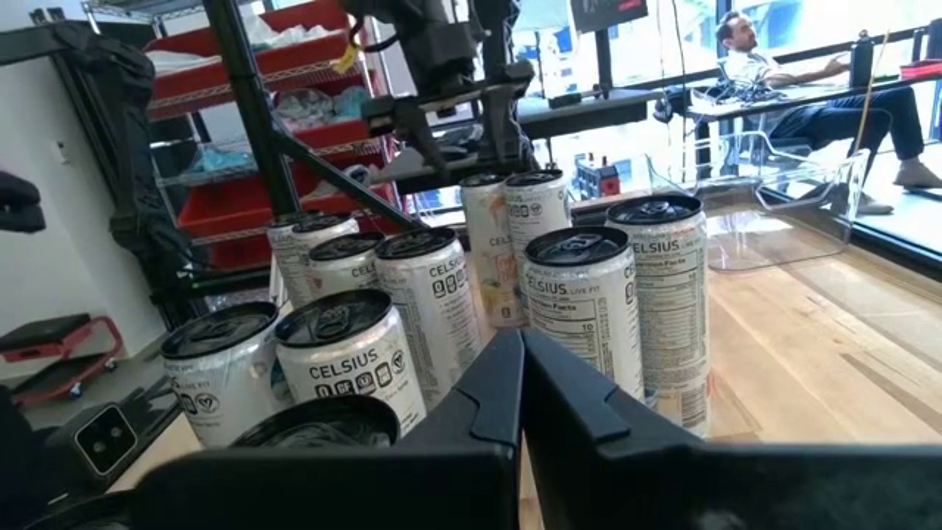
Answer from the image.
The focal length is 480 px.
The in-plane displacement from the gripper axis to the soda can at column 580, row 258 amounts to 38 mm right and 23 mm down.
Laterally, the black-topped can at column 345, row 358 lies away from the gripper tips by 67 mm left.
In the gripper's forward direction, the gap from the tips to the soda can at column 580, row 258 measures 124 mm.
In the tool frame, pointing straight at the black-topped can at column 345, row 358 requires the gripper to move down.
